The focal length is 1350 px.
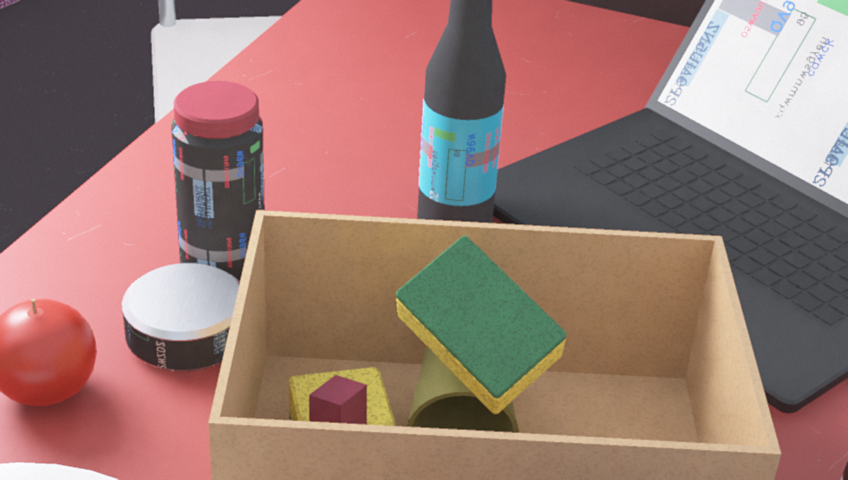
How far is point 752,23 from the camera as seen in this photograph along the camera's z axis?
118.2 centimetres

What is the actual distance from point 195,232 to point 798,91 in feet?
1.727

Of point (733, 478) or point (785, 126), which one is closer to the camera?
point (733, 478)

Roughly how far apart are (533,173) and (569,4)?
36.5cm

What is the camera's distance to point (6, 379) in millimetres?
849

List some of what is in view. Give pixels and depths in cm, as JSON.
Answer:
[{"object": "jar", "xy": [217, 172], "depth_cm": 92.8}, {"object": "laptop", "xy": [732, 176], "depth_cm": 113.8}]

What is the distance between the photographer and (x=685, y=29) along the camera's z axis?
1396 mm

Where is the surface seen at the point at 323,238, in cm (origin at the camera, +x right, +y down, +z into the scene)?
(-6.5, -0.1, 87.5)

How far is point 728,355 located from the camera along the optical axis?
32.06 inches

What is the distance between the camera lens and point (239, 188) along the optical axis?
37.05 inches

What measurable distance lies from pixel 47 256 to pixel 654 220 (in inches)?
18.59

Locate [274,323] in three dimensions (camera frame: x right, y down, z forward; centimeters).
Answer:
(-10.1, 5.7, 91.6)

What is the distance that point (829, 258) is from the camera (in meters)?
1.046

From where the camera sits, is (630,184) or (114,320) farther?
(630,184)

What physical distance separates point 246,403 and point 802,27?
1.994ft

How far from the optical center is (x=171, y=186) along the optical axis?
110.5 cm

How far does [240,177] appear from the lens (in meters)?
0.937
